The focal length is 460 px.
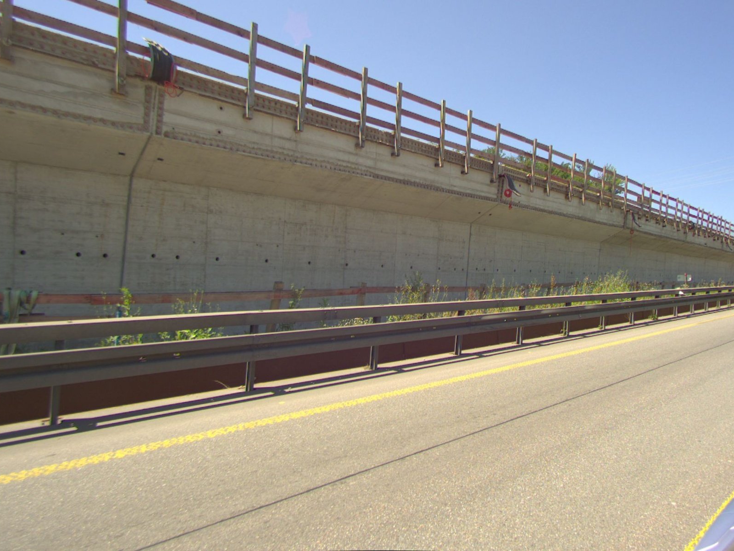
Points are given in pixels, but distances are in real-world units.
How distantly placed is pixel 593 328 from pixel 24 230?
12.4 metres

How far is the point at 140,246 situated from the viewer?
8.63 m

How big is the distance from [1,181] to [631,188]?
21895 millimetres

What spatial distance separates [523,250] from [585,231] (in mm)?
4311

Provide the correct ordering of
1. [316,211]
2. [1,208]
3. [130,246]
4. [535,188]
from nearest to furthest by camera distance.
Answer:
[1,208], [130,246], [316,211], [535,188]

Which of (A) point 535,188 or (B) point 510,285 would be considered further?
(A) point 535,188

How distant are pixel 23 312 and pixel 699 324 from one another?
16.0 meters

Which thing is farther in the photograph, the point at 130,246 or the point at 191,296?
the point at 130,246

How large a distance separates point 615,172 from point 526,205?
6.77m

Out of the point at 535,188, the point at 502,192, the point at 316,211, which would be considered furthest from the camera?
the point at 535,188

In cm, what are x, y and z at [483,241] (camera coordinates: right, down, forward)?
(392, -109, 1517)

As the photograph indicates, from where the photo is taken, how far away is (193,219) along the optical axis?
920cm

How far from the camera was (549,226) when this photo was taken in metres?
17.3

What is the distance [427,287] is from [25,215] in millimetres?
8121

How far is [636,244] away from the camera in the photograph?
2388 cm

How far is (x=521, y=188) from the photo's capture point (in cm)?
1466

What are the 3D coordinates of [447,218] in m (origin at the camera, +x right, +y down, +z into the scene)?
(2.47, -1.69, 13.86)

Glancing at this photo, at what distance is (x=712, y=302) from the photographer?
1824cm

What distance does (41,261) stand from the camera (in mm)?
7742

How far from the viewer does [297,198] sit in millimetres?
10591

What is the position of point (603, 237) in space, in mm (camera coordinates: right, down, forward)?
(10960, -1707, 20676)

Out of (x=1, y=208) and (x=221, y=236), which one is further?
(x=221, y=236)

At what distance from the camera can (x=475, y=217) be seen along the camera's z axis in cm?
1450
